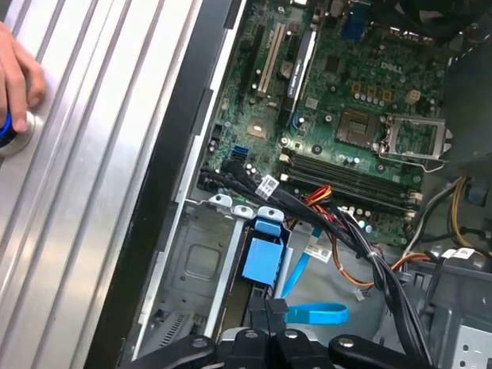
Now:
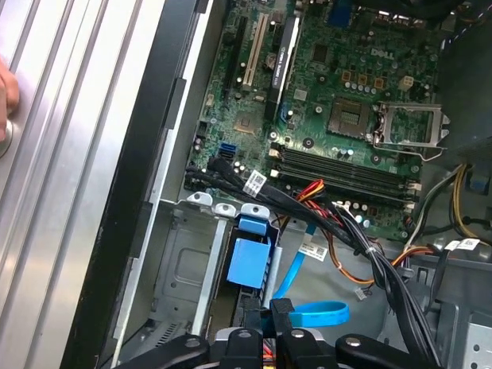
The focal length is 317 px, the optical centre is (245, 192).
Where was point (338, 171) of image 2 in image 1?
[344, 178]
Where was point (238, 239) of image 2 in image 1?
[253, 239]
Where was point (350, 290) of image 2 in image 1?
[349, 291]
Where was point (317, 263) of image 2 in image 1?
[321, 264]
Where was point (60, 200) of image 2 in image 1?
[78, 193]
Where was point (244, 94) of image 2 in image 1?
[258, 99]
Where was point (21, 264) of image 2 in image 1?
[37, 252]
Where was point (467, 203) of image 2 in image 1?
[465, 214]
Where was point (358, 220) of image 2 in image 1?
[361, 225]
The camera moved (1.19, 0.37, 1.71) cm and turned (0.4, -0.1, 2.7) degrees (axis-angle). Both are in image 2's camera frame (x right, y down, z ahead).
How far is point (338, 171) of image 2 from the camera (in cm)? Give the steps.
In image 1: (344, 178)
Lens distortion: small
Corrected for the turn = (344, 178) rotated by (-0.4, 0.1, -2.7) degrees = (344, 176)
Parallax in x = 344 - 338 = 6 px, too small to triangulate
Estimated depth: about 33.0 cm
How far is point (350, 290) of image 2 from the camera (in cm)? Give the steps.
In image 1: (349, 291)
Lens distortion: small
Corrected for the turn = (349, 291) rotated by (-0.4, 0.1, -2.7) degrees = (354, 288)
Parallax in x = 354 - 350 = 4 px, too small to triangulate
Estimated depth: about 33.8 cm
